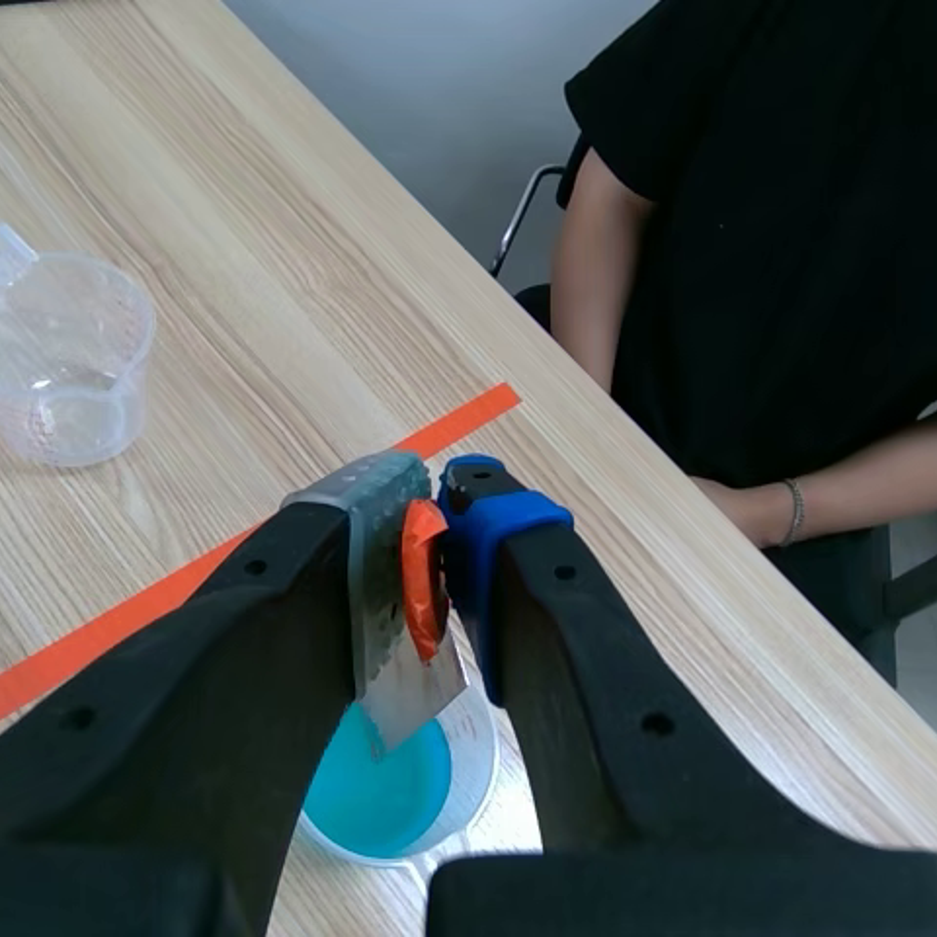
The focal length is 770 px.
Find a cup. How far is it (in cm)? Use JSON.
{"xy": [47, 332], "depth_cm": 43.6}
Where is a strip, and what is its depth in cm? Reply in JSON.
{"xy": [24, 682], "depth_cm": 36.7}
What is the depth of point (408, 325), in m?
0.558
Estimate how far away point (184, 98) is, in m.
0.607
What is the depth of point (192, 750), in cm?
7.0
